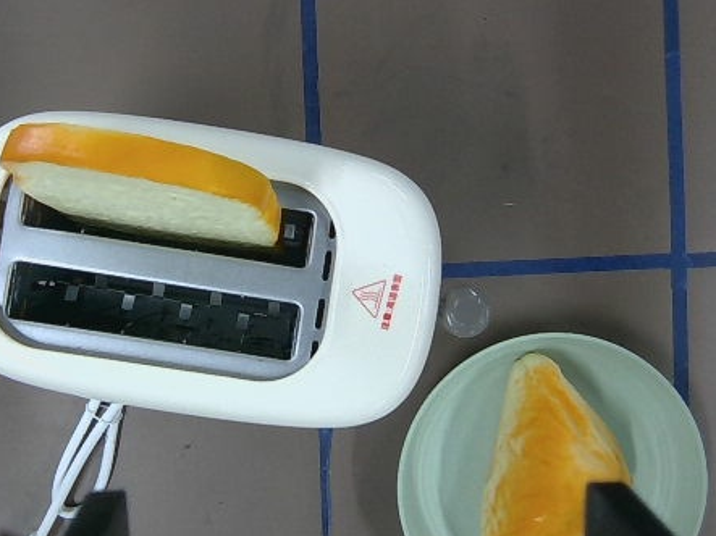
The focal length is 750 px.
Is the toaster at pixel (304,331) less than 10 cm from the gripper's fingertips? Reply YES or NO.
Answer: NO
